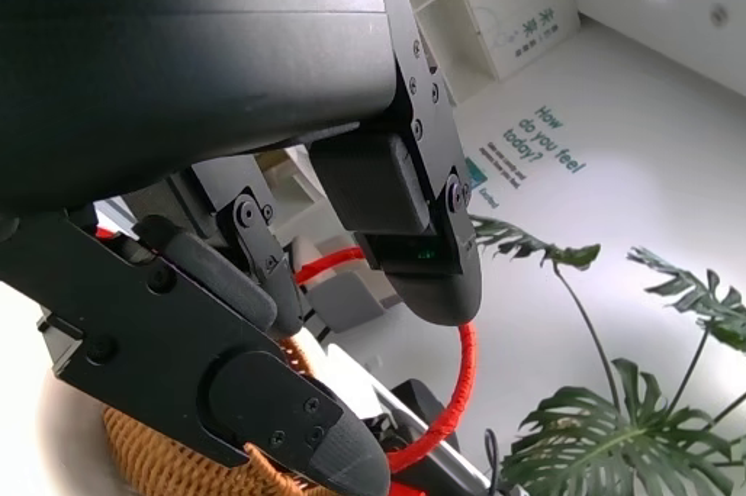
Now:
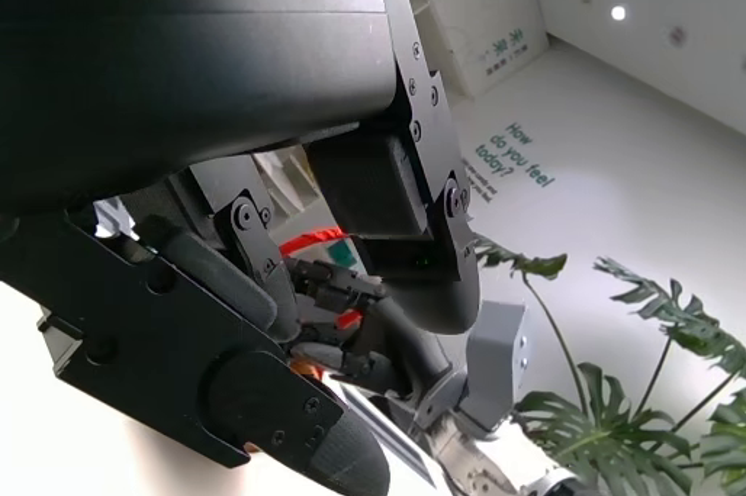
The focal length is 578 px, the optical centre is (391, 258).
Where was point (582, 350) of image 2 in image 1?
[616, 344]
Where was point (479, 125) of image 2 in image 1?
[507, 109]
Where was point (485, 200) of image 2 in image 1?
[513, 186]
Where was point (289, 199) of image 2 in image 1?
[315, 186]
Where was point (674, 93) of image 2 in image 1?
[712, 75]
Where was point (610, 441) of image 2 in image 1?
[645, 439]
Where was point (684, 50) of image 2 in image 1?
[725, 30]
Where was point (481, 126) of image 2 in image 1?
[509, 110]
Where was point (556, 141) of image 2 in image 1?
[588, 125]
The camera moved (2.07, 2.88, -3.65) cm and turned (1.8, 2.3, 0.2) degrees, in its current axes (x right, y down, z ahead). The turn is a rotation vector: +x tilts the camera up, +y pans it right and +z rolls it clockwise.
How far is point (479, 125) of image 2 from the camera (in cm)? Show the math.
Match in image 1: (507, 109)
Lens distortion: small
Without the rotation = (507, 109) rotated by (-1.8, -2.3, -0.2) degrees = (482, 129)
Parallax in y = 129 - 125 = 4 px, too small to triangulate
Estimated depth ≈ 399.1 cm
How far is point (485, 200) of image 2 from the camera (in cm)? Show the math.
Match in image 1: (513, 186)
Lens distortion: small
Without the rotation = (513, 186) rotated by (-1.8, -2.3, -0.2) degrees = (488, 204)
Parallax in y = 204 - 200 = 4 px, too small to triangulate
Estimated depth ≈ 356.6 cm
